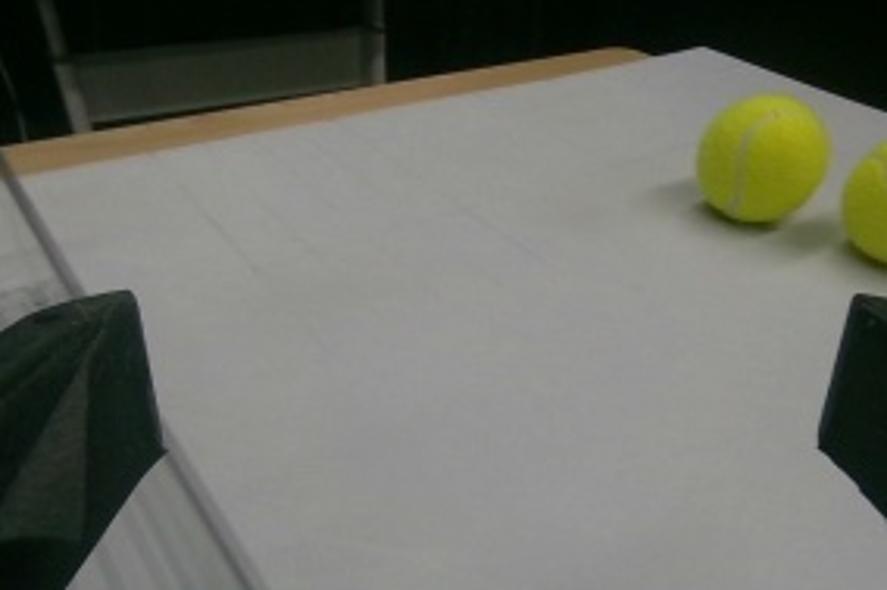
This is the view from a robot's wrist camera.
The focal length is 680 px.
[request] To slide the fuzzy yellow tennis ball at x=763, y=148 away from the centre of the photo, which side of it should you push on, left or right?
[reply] left
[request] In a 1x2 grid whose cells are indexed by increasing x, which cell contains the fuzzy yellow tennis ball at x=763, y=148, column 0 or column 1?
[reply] column 1
